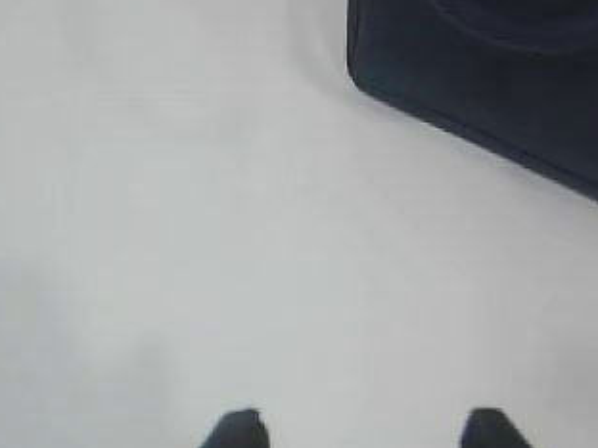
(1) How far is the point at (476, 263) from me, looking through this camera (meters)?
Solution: 0.414 m
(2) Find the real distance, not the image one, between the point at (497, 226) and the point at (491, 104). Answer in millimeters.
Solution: 58 mm
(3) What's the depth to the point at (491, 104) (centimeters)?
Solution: 43.7 cm
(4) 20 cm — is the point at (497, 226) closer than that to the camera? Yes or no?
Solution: No
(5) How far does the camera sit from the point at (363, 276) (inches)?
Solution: 16.2 in
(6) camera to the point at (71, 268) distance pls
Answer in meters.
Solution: 0.418 m
